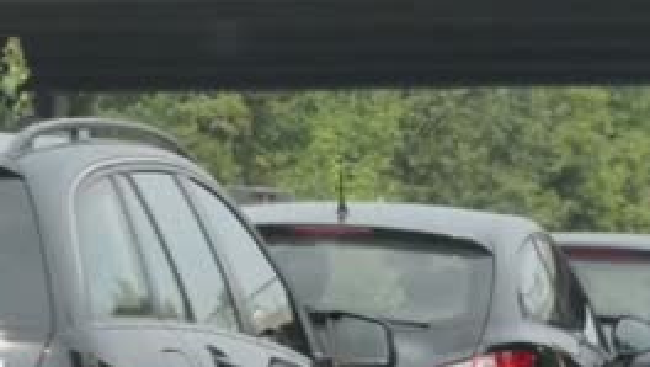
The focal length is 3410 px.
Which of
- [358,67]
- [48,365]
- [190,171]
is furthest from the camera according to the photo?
[358,67]

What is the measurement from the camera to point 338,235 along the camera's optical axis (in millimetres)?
11750

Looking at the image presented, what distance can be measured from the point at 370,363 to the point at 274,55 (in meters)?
40.0

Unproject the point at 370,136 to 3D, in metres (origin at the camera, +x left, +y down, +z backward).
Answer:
(-1.00, -1.03, -75.23)

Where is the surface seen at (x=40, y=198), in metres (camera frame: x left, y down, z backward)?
(0.58, 0.03, -6.97)

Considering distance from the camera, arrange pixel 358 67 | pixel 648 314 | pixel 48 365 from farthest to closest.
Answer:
pixel 358 67
pixel 648 314
pixel 48 365

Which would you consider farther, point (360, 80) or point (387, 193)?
point (387, 193)

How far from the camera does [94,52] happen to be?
49.7 meters

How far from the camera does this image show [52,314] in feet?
22.3

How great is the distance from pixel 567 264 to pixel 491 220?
1.07m

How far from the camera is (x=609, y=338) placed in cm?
1377

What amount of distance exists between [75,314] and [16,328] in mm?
134

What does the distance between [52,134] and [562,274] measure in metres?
5.53

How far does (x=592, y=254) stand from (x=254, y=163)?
6020 centimetres

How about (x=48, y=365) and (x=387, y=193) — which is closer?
(x=48, y=365)

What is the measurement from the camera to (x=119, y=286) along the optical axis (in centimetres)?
715

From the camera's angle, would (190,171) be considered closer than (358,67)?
Yes

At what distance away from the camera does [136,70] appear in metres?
53.7

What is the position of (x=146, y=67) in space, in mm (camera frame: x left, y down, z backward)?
(2785, -1807, -53130)

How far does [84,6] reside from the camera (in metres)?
40.7

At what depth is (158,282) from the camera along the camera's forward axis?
744 cm

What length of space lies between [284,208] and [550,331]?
105cm

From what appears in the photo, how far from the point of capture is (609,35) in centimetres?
4660
